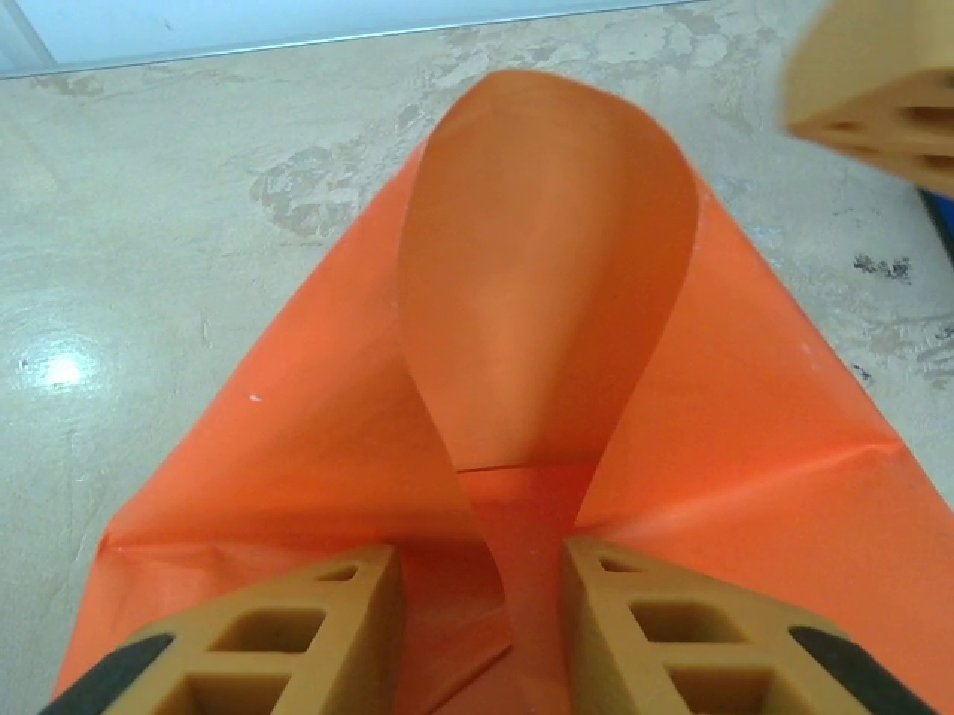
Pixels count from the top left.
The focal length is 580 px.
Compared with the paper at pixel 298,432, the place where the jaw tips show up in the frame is lower.
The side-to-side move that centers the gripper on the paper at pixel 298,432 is 25mm to the left.
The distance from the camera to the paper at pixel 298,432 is 82mm.
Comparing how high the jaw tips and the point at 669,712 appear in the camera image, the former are higher.
